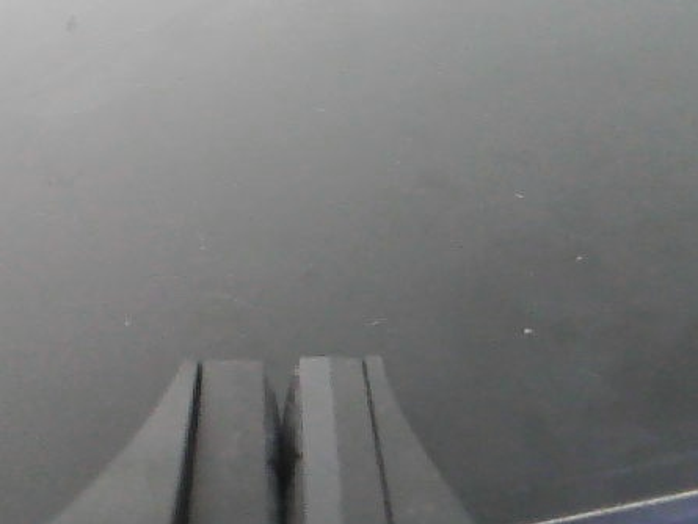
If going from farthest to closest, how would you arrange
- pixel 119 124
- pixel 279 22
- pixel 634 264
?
pixel 279 22 → pixel 119 124 → pixel 634 264

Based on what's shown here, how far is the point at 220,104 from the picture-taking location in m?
0.423

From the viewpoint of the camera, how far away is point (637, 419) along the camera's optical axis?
9.79 inches

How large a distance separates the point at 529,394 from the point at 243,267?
0.127m

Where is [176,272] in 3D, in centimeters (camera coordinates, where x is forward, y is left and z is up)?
(33.1, 7.5, -0.5)

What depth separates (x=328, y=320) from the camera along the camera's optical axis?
0.296 meters

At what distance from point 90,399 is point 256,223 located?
0.104m

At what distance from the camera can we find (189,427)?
97mm

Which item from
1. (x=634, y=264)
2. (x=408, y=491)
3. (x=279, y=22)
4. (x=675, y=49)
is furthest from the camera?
(x=279, y=22)

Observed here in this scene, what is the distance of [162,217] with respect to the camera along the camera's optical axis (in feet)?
1.181

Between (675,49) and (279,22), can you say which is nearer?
(675,49)

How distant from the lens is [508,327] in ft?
0.917

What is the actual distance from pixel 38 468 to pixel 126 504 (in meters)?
0.217

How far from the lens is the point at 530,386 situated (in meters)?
0.262

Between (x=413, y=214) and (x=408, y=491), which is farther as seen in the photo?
(x=413, y=214)

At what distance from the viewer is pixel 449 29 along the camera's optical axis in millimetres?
433

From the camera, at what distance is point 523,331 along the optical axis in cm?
27.7

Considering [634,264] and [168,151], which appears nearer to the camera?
[634,264]

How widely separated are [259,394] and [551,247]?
217 mm

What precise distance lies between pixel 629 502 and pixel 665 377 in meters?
0.045

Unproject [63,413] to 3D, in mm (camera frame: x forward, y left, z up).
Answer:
(287, 107, -57)

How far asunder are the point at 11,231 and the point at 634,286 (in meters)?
0.285

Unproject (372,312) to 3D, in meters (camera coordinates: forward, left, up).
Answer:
(0.294, -0.009, -0.019)
